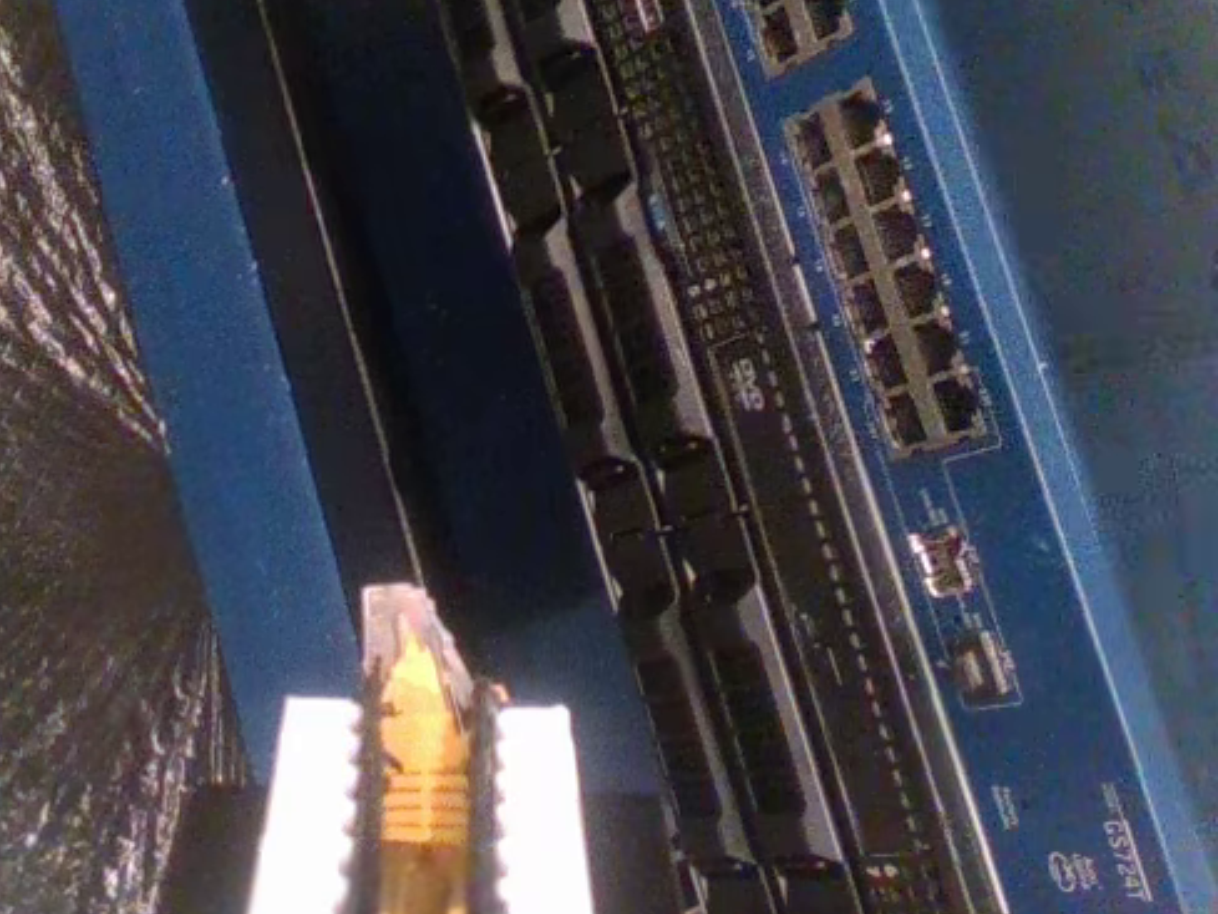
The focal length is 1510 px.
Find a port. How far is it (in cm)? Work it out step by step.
Position in the image: (945, 556)
Opposite edges: (938, 532), (949, 596)
Span in the image = sqrt((949 - 938)**2 + (596 - 532)**2) = 65 px
Real span ~ 1.5 cm
Distance from the camera = focal length * real span / span in the image = 1510 * 1.5 / 65 = 34.8 cm
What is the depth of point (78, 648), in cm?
43.6
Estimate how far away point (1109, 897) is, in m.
0.34
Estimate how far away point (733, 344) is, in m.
0.39
